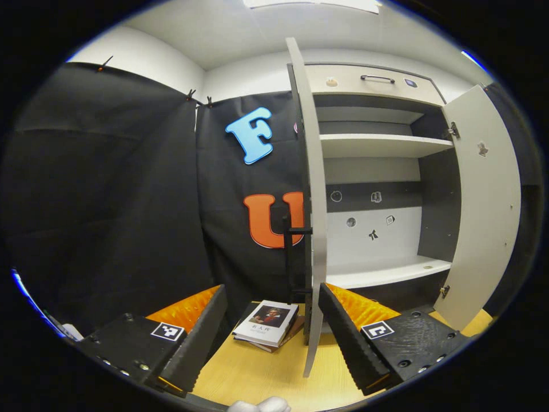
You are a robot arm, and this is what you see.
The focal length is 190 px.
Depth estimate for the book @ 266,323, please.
Maybe 55.6 centimetres.

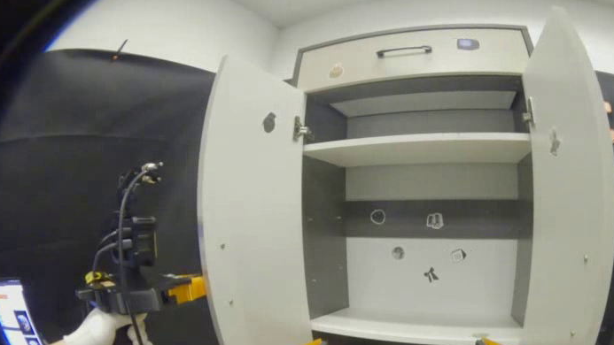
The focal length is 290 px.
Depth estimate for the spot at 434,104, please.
Maybe 71.3 centimetres.

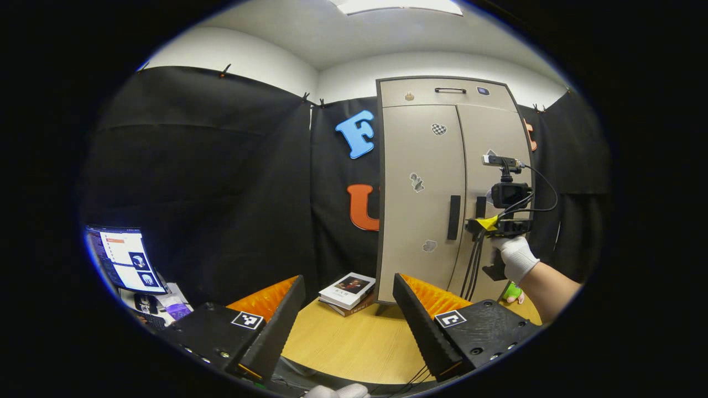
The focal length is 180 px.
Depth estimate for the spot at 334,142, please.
Maybe 109.9 centimetres.

